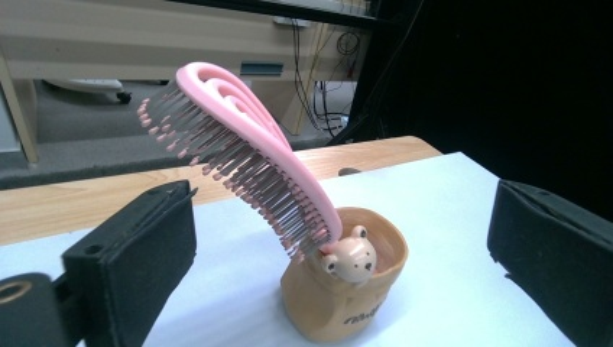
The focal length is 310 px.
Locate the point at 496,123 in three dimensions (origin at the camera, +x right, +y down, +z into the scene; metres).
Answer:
(0.748, -0.198, 1.229)

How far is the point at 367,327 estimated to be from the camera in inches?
10.17

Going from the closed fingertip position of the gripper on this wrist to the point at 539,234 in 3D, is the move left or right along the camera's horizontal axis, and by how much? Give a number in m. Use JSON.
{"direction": "right", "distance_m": 0.046}

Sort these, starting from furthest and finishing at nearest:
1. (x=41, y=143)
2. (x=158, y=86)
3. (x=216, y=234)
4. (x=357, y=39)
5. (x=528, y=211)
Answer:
(x=158, y=86) > (x=357, y=39) > (x=41, y=143) > (x=216, y=234) > (x=528, y=211)

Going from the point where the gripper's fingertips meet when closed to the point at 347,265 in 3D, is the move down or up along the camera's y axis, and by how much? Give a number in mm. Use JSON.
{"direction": "down", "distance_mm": 46}

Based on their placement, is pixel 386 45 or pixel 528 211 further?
pixel 386 45

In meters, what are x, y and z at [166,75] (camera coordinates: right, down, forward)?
(-0.568, -0.397, 1.268)

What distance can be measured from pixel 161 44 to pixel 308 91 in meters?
0.758

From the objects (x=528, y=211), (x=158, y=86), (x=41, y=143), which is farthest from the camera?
(x=158, y=86)

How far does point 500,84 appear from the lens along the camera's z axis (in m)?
1.199

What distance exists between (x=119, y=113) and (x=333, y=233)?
1.737 m

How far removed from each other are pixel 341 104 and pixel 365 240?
6.256ft

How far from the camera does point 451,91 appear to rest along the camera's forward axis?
139.8cm

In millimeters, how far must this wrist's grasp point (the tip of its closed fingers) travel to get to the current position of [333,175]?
350

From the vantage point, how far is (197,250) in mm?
281

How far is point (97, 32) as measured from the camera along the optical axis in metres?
1.063

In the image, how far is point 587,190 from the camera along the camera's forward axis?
0.993 meters

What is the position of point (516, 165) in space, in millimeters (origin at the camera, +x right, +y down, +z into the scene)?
(790, -31, 1172)

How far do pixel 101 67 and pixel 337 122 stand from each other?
49.83 inches

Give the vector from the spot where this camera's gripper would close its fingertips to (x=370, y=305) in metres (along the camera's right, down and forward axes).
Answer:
(0.036, 0.086, 0.109)

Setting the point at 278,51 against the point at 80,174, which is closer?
the point at 80,174

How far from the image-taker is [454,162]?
553 millimetres

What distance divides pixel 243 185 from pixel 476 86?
1.416m

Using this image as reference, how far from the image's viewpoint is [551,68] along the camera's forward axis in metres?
1.040

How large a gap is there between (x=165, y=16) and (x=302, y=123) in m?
0.886

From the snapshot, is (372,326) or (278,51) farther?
(278,51)

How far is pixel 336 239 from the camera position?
166mm
